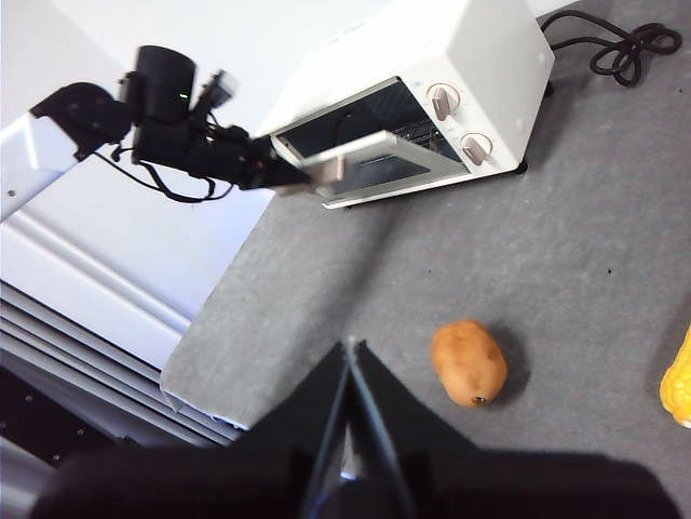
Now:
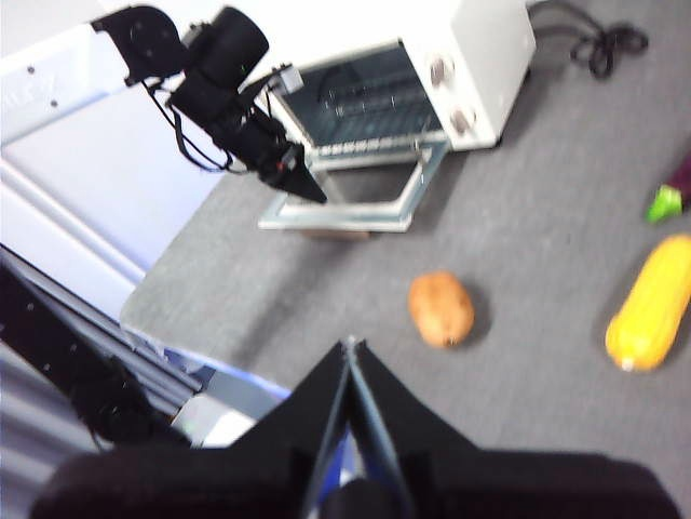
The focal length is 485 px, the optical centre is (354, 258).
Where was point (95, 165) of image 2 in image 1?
[140, 229]
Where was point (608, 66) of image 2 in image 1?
[637, 72]
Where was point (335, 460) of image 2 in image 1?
on the gripper
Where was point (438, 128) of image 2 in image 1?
[455, 159]
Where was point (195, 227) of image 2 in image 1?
[228, 283]
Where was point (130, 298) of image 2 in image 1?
[168, 361]
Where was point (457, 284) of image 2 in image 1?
[483, 335]
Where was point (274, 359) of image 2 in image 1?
hidden
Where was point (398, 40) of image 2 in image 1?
[395, 75]
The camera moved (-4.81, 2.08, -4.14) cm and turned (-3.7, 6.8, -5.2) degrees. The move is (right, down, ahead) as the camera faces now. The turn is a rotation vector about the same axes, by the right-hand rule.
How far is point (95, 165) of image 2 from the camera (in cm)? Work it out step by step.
Same point in image 1: (140, 229)
Lens distortion: small
With the camera's turn undone = (140, 229) rotated by (3.7, -6.8, 5.2) degrees = (70, 171)
Parallax in x = 70 − 95 = -25 px
Pixels from centre = 70 − 354 = -284 px
Depth = (focal length × move right − pixels from centre × move ahead) ÷ parallax = (485 × (-4.81) − (-284) × (-4.14)) ÷ (-25) = (-2332.85 − 1175.76) ÷ (-25) = -3508.61 ÷ (-25) = 140.3 cm
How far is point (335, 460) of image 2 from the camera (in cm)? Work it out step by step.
Same point in image 1: it moves with the camera, so can't triangulate
Depth by eye ≈ 9.9 cm
